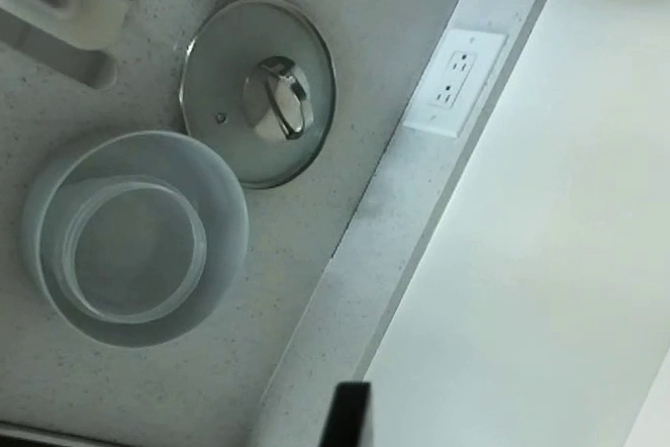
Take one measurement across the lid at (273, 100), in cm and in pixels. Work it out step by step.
True size ≈ 16.4 cm
Edge pixels: (200, 29), (321, 146)
Apparent size = √((321 − 200)² + (146 − 29)²) = 168 px
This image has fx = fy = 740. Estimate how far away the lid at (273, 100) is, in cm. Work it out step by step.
Depth = focal length × true size / apparent size = 740 × 16.4 / 168 = 72.2 cm
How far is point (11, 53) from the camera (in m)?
0.533
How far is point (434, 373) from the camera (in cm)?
74.9
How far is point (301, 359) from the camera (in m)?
0.823
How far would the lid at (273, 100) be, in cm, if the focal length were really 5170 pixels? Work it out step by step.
Depth = focal length × true size / apparent size = 5170 × 16.4 / 168 = 504.7 cm
